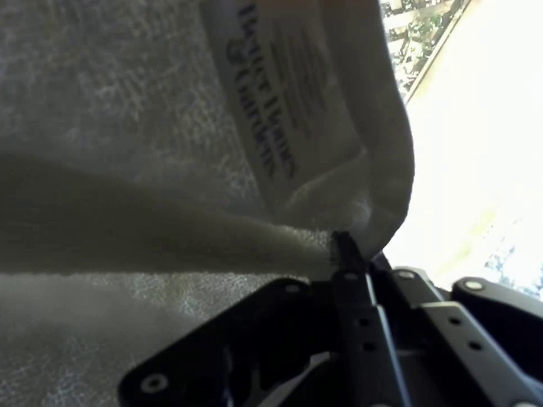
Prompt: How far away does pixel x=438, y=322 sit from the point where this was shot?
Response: Its depth is about 96 millimetres.

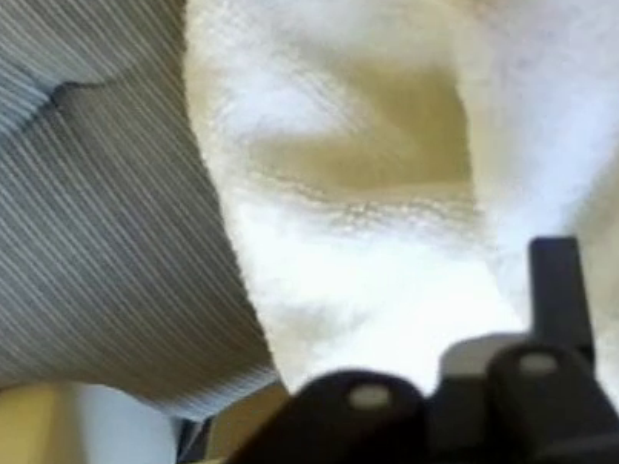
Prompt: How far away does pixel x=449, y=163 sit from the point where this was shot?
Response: Its depth is about 203 millimetres.

